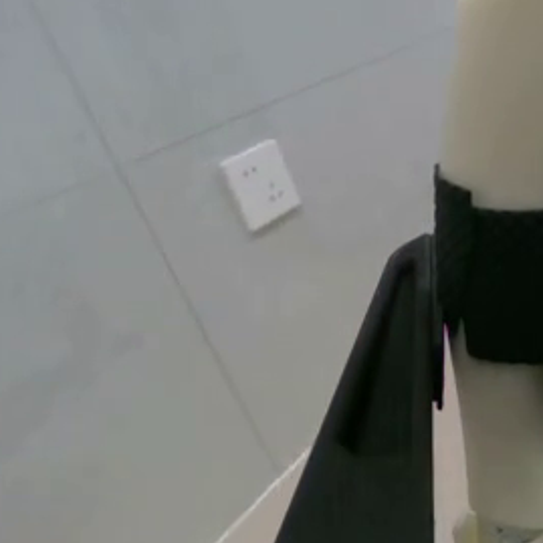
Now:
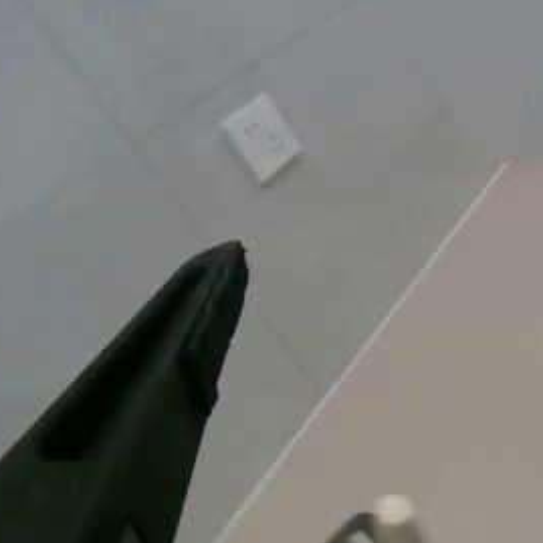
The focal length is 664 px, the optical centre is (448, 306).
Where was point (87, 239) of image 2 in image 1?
[44, 265]
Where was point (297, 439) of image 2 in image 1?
[242, 519]
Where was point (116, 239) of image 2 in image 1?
[77, 269]
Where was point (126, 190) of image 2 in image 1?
[99, 218]
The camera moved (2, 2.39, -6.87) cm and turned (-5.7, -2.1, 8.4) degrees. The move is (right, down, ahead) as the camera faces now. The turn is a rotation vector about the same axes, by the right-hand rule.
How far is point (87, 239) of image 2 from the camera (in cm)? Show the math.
In image 1: (44, 265)
Lens distortion: small
Corrected for the turn = (44, 265) rotated by (5.7, 2.1, -8.4) degrees = (68, 257)
Parallax in x = 68 − 87 = -19 px
Pixels from centre = 68 − 448 = -380 px
Depth = (focal length × move right − pixels from centre × move ahead) / parallax = (664 × 2 − (-380) × (-6.87)) / (-19) = (1328 − 2610.6) / (-19) = -1282.6 / (-19) = 67.5 cm
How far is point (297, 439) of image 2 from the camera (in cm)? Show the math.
In image 1: (242, 519)
Lens distortion: small
Corrected for the turn = (242, 519) rotated by (5.7, 2.1, -8.4) degrees = (301, 471)
Parallax in y = 471 − 439 = 32 px
Pixels from centre = 471 − 306 = 165 px
Depth = (focal length × move down − pixels from centre × move ahead) / parallax = (664 × 2.39 − 165 × (-6.87)) / 32 = (1586.96 − (-1133.55)) / 32 = 2720.51 / 32 = 85.0 cm
